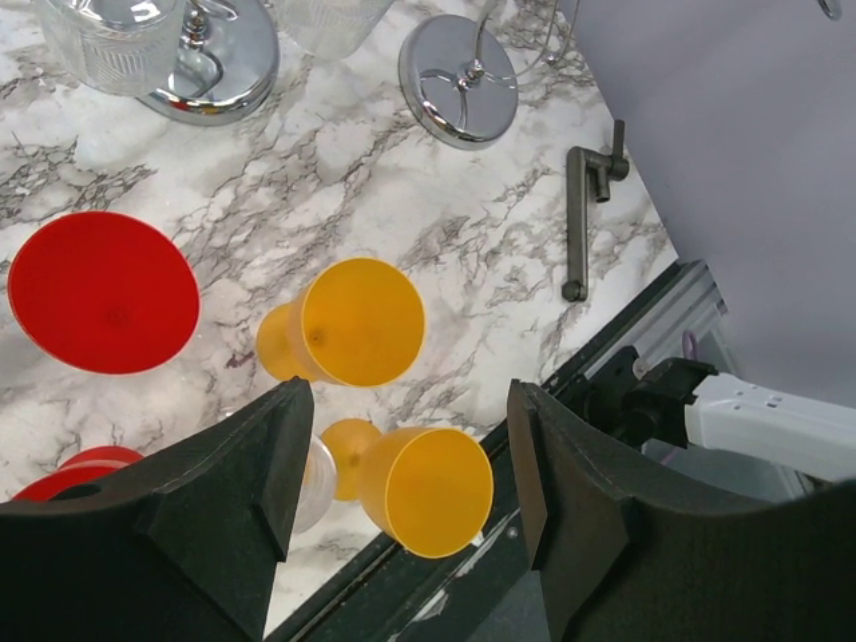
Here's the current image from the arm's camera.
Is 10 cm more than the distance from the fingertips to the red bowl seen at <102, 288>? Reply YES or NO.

NO

